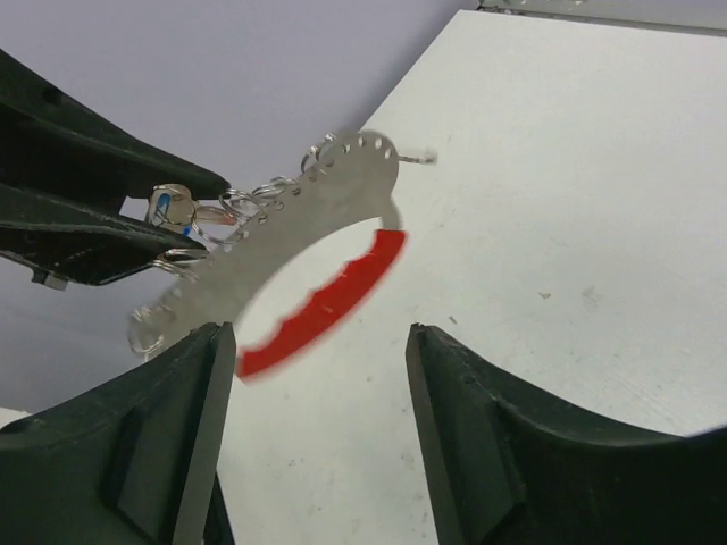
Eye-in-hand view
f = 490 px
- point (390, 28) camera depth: 75.3 cm
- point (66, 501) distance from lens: 5.8 cm
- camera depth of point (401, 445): 46.9 cm
